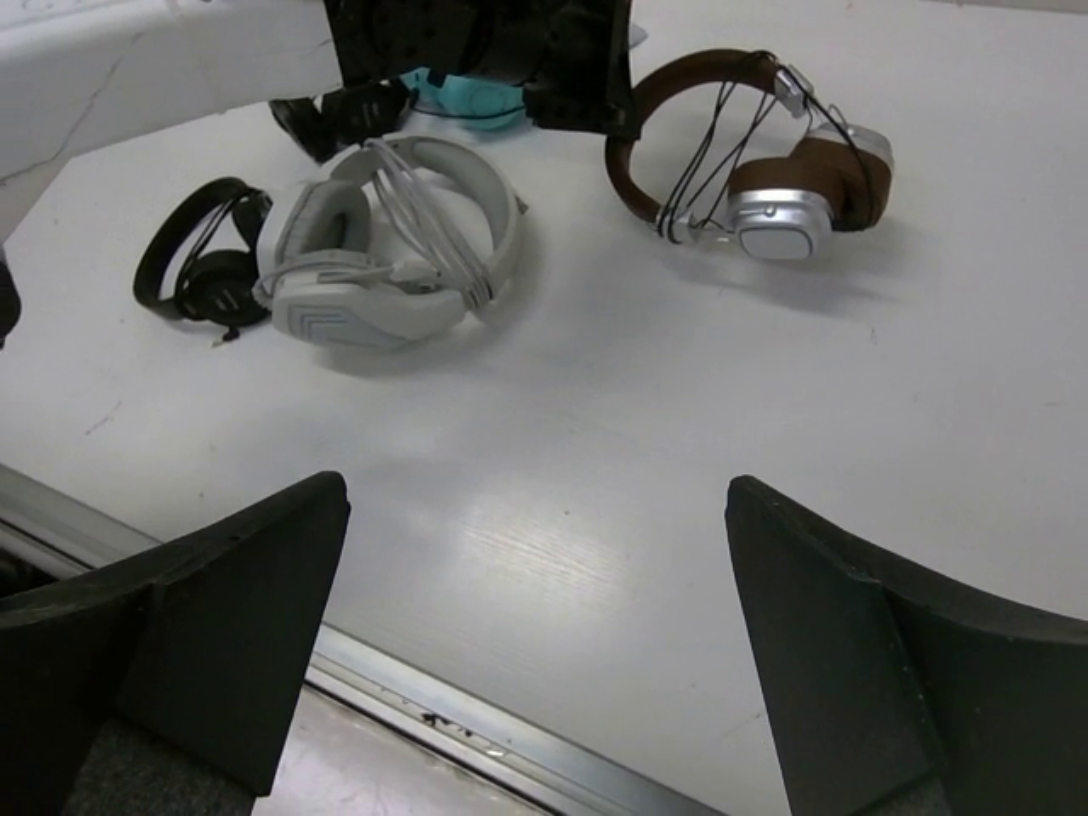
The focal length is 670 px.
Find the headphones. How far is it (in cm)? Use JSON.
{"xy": [330, 293], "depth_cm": 47.9}
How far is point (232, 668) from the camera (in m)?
0.098
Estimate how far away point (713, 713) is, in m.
0.413
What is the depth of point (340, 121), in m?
0.621
